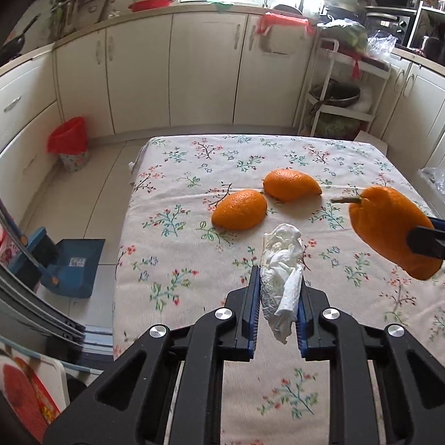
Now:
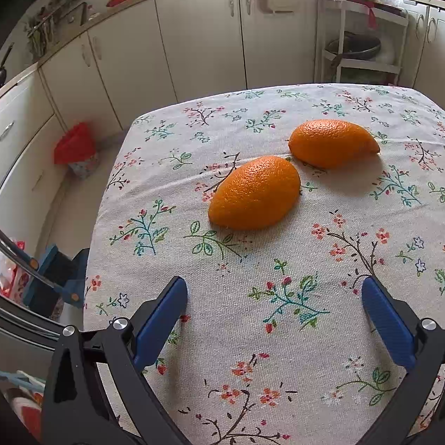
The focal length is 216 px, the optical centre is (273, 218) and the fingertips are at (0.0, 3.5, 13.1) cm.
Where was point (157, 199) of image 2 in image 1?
[177, 204]
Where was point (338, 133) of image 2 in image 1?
[294, 181]
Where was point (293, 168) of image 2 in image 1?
[264, 199]
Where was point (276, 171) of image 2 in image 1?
[254, 199]
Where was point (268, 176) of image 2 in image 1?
[249, 201]
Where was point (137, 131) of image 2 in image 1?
[156, 151]
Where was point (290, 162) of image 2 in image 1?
[262, 195]
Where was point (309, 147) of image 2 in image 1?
[275, 187]
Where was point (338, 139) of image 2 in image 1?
[294, 184]
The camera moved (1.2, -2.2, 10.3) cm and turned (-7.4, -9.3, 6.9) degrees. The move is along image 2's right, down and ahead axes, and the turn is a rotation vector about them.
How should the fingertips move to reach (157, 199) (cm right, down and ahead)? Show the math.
In image 1: (177, 204)
Lens distortion: significant, but it mostly cancels in the depth
Corrected for the turn = (177, 204) rotated by (7.4, 9.3, -6.9) degrees = (213, 186)
Shift in x = 213 − 157 = 56 px
Pixels from centre = 213 − 273 = -60 px
Depth = (focal length × move right − pixels from centre × move ahead) ÷ shift = (216 × 1.2 − (-60) × 10.3) ÷ 56 = (259.2 − (-618)) ÷ 56 = 877.2 ÷ 56 = 15.7 cm
Right of the camera ≈ -9.4 cm
Down from the camera ≈ -1.6 cm
Offset = (right, down, depth) − fingertips = (-9.4, -1.6, 15.7) − (0.0, 3.5, 13.1) = (-9.4, -5.1, 2.6) cm
Between the fingers? no
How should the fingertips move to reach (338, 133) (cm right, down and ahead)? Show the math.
In image 1: (294, 181)
Lens distortion: too large to triangulate
Depth ≈ 15.4 cm
Right of the camera ≈ 5.1 cm
Down from the camera ≈ -6.6 cm
Offset = (right, down, depth) − fingertips = (5.1, -6.6, 15.4) − (0.0, 3.5, 13.1) = (5.1, -10.1, 2.3) cm
Between the fingers? no
